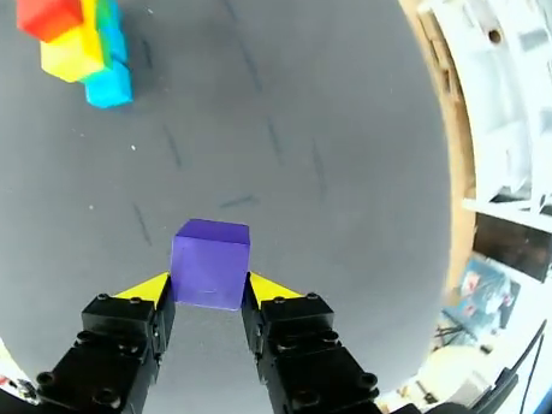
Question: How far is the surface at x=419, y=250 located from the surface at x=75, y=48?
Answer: 36.3 cm

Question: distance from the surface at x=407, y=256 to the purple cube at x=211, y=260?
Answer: 25.0 cm

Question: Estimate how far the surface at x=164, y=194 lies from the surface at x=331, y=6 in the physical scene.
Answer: 24.9 cm

